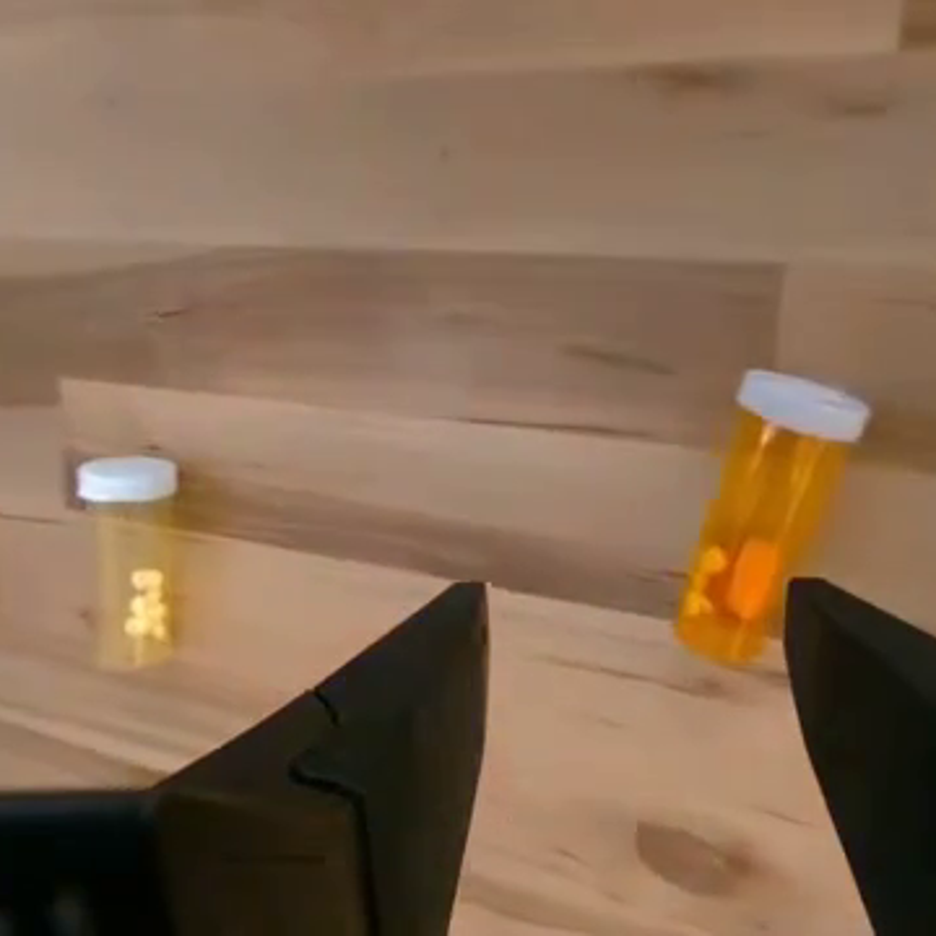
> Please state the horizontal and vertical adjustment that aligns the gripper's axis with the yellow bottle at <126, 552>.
left: 5.9 inches, down: 2.4 inches
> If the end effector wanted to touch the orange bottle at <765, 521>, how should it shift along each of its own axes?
right: 1.3 inches, down: 0.8 inches, forward: 2.9 inches
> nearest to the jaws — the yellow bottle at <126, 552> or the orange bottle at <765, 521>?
the orange bottle
